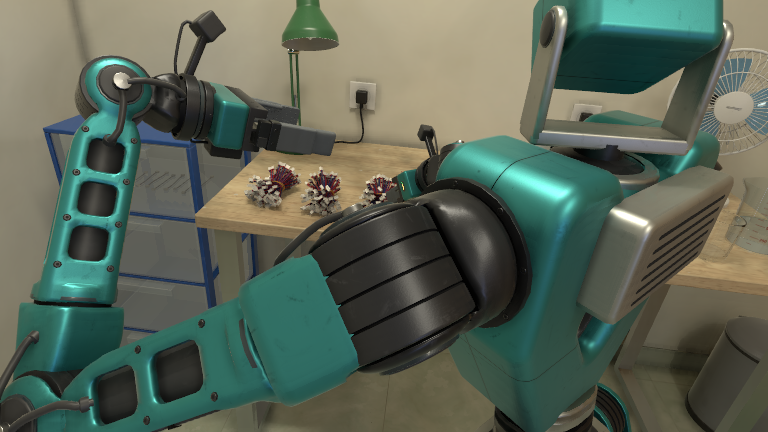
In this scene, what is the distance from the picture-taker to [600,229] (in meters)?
0.310

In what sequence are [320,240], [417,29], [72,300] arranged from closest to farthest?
[320,240], [72,300], [417,29]

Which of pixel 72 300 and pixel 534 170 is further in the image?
pixel 72 300

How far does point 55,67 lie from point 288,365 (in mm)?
1523

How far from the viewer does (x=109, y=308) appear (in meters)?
0.394

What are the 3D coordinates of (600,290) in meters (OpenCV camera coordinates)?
(0.157, 0.054, 0.322)

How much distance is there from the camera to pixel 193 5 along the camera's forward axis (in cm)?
134.1

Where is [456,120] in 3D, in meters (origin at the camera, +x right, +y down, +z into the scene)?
(0.231, -0.304, 1.415)

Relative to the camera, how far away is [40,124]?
4.301ft

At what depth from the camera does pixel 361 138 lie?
1.441 m

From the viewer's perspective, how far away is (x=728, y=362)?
4.678 feet

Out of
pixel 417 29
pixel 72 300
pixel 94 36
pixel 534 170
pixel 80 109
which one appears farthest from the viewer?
pixel 94 36

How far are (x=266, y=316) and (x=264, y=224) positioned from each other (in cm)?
70.2

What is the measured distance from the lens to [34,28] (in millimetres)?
1254

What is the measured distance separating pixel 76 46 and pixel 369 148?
3.231ft

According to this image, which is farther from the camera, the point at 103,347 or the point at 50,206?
the point at 50,206

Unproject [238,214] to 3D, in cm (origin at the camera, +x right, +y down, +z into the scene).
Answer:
(-32.0, -0.3, 97.5)

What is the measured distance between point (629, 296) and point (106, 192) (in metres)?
0.444

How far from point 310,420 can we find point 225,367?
4.246 feet

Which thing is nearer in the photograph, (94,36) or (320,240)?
(320,240)

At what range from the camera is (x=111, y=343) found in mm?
394

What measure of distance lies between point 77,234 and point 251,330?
0.224 meters

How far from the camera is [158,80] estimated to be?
419 millimetres
